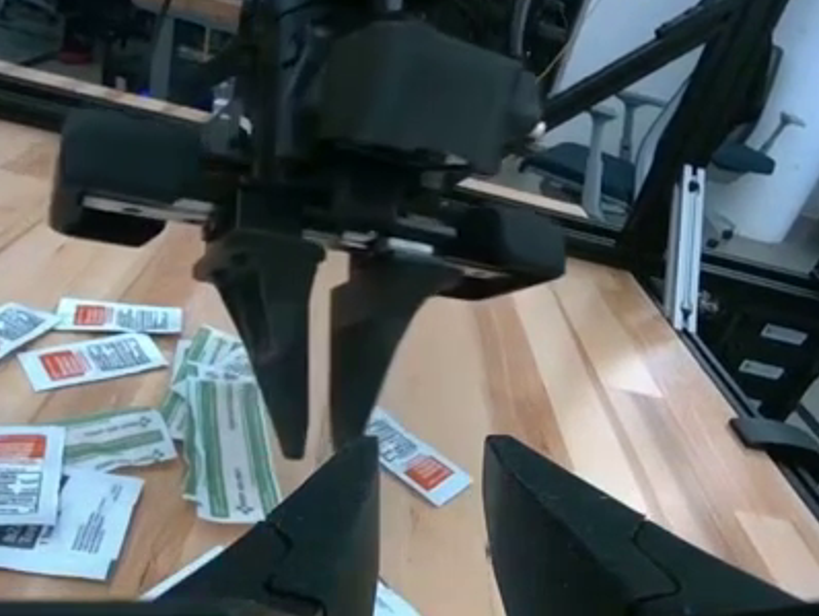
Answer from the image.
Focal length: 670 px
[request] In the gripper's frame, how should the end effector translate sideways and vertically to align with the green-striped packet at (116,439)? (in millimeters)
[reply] left by 120, then down by 75
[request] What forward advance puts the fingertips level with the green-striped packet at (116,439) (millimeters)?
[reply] 155
